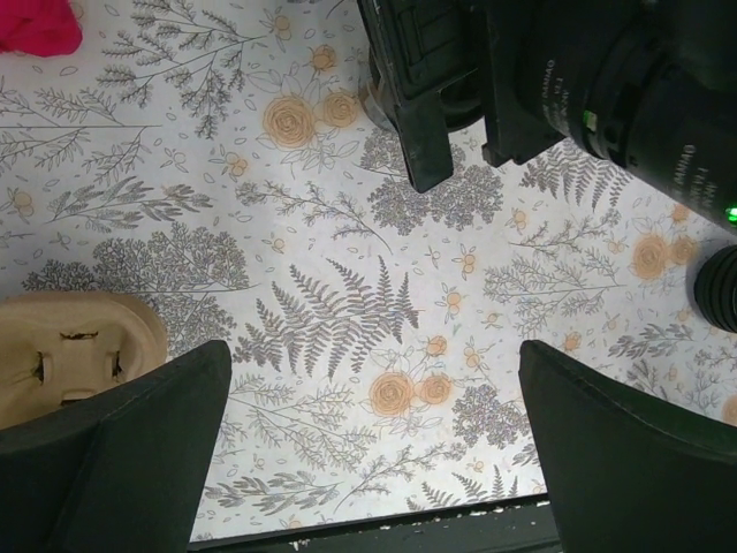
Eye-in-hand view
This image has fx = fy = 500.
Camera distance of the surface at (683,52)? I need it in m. The estimated depth of the surface at (683,52) from the camera is 0.11 m.
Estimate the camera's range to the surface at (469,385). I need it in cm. The range from the camera to the surface at (469,385) is 45 cm.
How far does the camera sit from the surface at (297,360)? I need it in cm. The surface at (297,360) lies at roughly 40 cm from the camera.
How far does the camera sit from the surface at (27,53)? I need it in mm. Looking through the camera, the surface at (27,53) is about 333 mm away.
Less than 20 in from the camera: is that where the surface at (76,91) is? Yep.
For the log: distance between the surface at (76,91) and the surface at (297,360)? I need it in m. The real-world distance between the surface at (76,91) and the surface at (297,360) is approximately 0.25 m.
